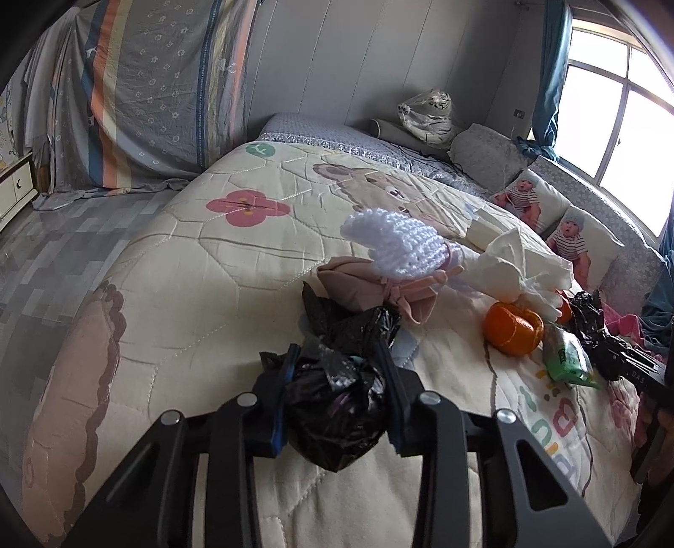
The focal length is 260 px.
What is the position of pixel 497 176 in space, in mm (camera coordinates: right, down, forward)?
(1136, -702, 1494)

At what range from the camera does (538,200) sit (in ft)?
3.498

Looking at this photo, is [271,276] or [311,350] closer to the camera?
[311,350]

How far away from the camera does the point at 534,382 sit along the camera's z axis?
16.1 centimetres

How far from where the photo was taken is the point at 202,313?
0.477 ft

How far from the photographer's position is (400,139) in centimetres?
179.3

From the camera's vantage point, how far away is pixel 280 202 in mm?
274

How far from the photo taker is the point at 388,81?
68.34 inches

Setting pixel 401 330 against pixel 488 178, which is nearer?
pixel 401 330

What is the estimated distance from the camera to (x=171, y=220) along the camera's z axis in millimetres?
207

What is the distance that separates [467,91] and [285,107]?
1722mm

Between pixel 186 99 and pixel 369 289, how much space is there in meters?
1.750

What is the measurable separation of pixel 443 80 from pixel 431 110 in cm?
48.9

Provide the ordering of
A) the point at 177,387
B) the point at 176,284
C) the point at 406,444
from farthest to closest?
the point at 176,284
the point at 177,387
the point at 406,444

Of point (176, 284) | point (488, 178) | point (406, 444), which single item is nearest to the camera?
point (406, 444)

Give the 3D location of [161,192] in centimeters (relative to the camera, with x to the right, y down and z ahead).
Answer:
(-114.6, -54.7, 135.8)

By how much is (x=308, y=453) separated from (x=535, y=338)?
0.682 ft

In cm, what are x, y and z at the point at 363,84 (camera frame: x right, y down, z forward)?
(21.9, -158.2, 174.0)

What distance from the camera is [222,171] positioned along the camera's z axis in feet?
1.063

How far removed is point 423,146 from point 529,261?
1.935m

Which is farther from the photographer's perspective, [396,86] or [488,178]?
[396,86]

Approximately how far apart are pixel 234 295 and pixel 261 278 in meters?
0.026

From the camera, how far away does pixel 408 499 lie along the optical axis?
0.086 meters
